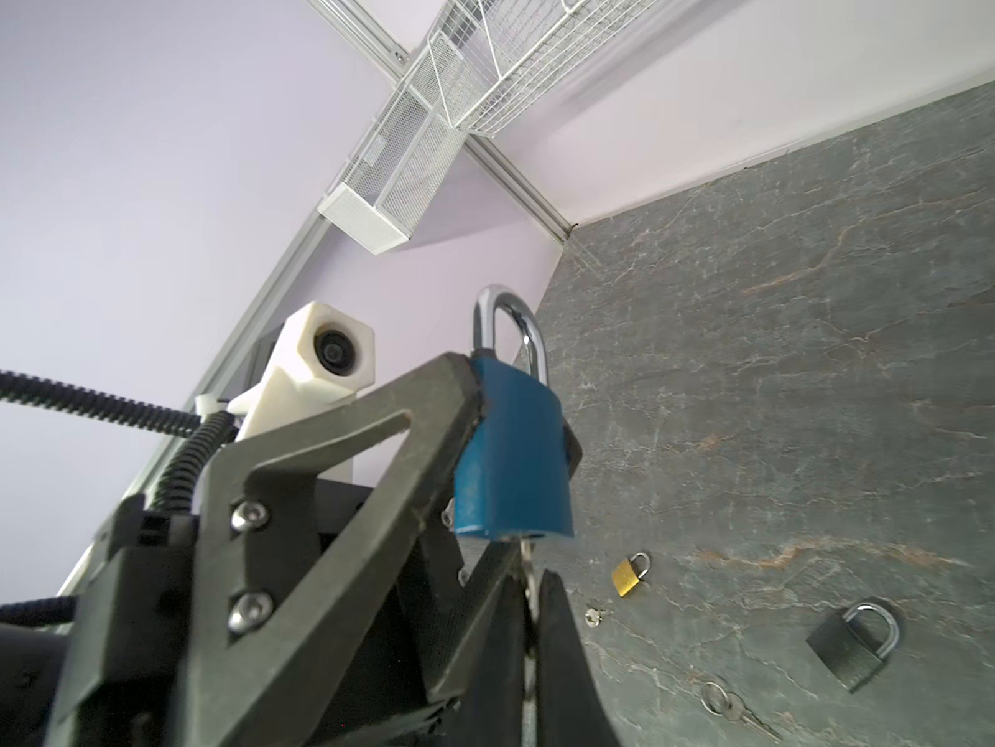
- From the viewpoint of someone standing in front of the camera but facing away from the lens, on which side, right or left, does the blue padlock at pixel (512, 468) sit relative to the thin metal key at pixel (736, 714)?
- Left
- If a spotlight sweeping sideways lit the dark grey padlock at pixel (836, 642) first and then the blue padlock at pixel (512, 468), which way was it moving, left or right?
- Left
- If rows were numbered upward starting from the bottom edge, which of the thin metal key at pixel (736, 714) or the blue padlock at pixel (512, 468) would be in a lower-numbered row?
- The thin metal key
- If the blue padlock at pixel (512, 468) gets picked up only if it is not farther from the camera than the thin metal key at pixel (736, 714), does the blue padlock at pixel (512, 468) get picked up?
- Yes
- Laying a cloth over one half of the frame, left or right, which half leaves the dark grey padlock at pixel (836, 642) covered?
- Right
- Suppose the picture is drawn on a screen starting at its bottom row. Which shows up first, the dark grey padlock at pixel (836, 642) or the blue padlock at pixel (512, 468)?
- The dark grey padlock
